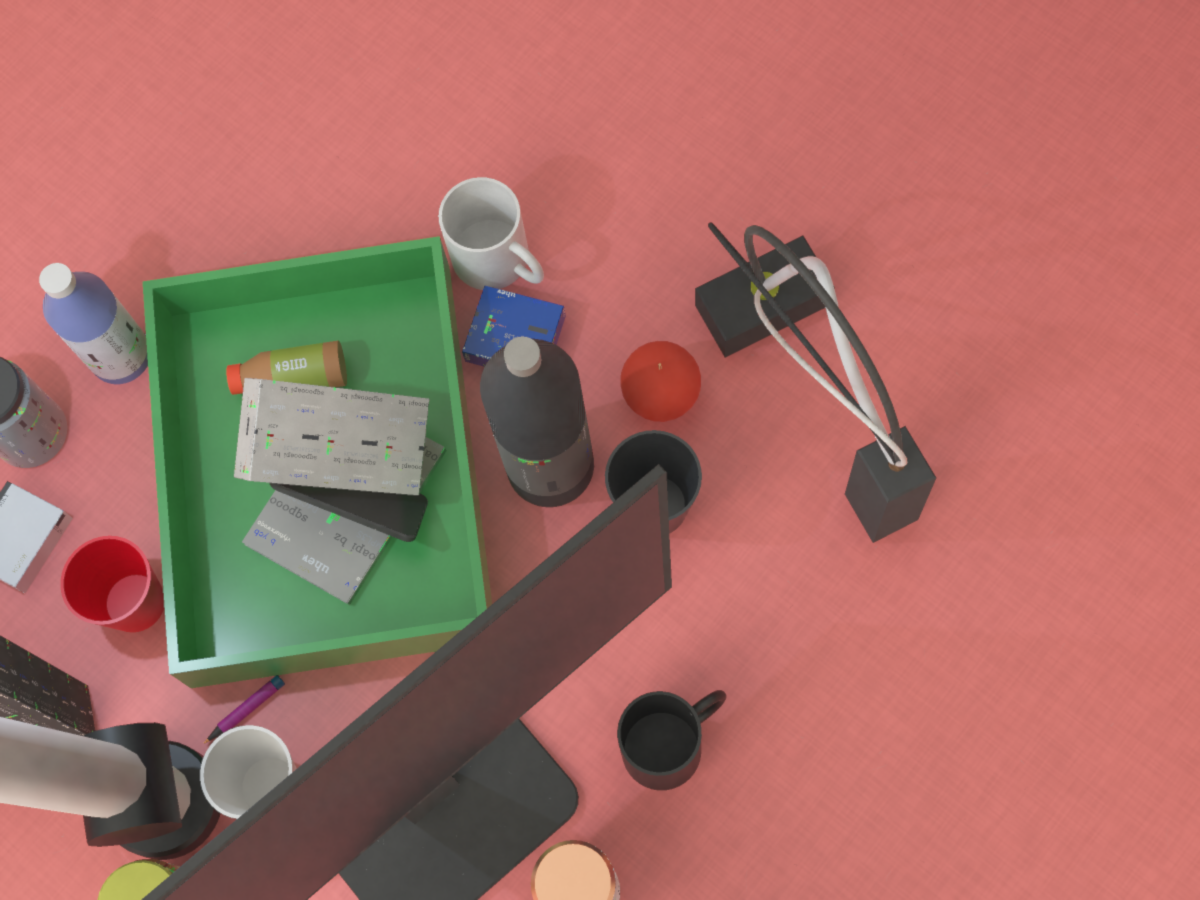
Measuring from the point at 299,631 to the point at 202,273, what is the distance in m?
0.370

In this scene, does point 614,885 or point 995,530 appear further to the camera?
point 995,530

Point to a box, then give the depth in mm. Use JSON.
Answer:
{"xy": [330, 437], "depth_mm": 1689}

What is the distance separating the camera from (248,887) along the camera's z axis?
1368 mm

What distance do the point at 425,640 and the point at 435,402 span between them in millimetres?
260

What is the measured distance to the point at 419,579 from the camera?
1.766 metres

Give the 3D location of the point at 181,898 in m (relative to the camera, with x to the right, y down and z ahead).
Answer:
(-0.291, 0.312, 1.255)

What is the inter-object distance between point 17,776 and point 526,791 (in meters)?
0.500

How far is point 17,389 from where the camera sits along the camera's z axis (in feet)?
5.601

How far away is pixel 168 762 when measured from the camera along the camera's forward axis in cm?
159.2

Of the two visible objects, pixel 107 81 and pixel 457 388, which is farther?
pixel 107 81

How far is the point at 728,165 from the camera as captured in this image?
1.890m

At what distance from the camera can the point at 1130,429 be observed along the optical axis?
1780 millimetres

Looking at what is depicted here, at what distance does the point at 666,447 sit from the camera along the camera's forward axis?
1.722 meters

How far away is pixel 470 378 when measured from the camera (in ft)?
6.007

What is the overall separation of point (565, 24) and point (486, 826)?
85.7 centimetres

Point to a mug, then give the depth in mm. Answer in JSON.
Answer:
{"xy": [664, 737], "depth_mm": 1706}

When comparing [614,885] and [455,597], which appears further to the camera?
[455,597]

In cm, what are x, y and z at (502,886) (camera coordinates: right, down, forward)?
(-9.0, 40.5, 167.5)
